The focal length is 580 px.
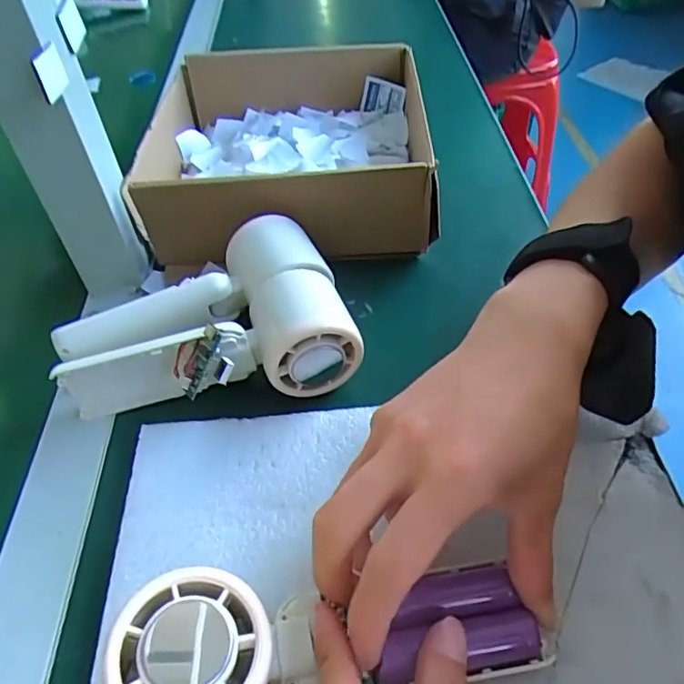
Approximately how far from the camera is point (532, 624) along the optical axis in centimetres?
22.9

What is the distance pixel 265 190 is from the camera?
0.373 m

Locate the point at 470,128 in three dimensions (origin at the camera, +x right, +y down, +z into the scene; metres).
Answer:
(0.112, -0.185, 0.500)

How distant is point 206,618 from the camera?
20.2 cm

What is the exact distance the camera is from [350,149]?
46.5cm

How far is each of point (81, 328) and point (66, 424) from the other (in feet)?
0.189

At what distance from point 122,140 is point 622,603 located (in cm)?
109.0

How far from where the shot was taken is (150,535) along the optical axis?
27.8 cm

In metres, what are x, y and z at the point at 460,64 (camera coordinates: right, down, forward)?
(0.135, -0.315, 0.652)

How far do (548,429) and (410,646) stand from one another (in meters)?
0.099

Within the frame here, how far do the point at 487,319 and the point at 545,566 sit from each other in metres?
0.105

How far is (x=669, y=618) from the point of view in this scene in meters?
0.243

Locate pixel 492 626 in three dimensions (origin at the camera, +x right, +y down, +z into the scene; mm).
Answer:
(60, 113, 229)

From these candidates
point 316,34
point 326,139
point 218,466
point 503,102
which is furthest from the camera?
point 503,102

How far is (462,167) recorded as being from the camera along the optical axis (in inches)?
17.95

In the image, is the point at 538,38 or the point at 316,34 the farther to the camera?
the point at 538,38

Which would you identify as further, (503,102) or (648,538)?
(503,102)

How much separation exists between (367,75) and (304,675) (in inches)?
18.55

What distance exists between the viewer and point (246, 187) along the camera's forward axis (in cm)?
37.1

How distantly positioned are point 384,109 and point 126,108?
2.269 feet

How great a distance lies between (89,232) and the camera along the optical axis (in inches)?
14.79

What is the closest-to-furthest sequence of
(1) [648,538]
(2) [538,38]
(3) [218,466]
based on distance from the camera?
(1) [648,538], (3) [218,466], (2) [538,38]

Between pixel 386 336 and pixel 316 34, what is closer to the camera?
pixel 386 336
